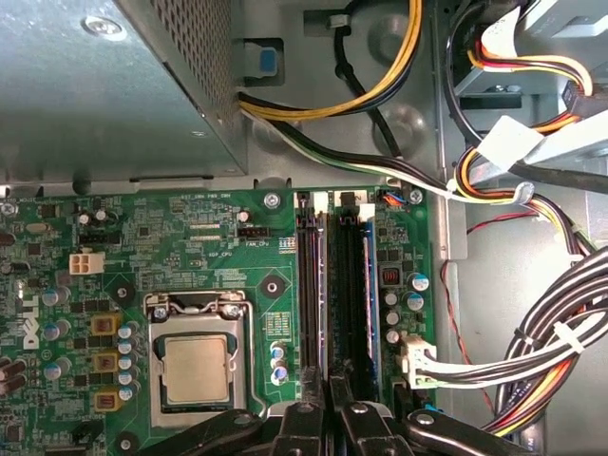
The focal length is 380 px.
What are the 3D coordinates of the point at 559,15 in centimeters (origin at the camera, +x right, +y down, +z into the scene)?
(8.9, -7.5, 12.9)

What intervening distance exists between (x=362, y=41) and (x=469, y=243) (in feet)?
0.412

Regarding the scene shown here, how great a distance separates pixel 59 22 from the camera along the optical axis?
6.0 cm

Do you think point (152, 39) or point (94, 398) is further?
point (94, 398)

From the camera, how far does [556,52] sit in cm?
15.4

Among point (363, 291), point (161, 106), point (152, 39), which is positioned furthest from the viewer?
point (363, 291)

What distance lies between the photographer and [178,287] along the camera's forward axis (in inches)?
7.41

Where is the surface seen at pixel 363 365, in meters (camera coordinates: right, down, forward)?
(0.028, 0.061, 0.172)

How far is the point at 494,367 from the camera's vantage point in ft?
0.469

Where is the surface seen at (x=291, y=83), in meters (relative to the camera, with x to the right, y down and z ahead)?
(-0.006, -0.082, 0.204)

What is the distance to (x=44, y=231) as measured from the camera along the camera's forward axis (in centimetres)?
18.8

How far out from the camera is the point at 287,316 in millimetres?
188

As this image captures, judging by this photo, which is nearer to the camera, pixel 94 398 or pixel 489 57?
pixel 489 57

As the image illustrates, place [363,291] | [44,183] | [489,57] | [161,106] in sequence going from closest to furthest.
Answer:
1. [161,106]
2. [489,57]
3. [363,291]
4. [44,183]

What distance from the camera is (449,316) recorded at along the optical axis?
0.196 m

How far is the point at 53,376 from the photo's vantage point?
0.590 ft

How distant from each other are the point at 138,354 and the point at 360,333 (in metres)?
0.109

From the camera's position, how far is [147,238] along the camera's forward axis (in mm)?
190

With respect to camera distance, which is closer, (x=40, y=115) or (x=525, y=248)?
(x=40, y=115)

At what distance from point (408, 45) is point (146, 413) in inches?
7.99

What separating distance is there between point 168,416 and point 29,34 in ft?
0.565

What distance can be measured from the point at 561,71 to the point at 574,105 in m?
0.015

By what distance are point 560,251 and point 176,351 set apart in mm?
213
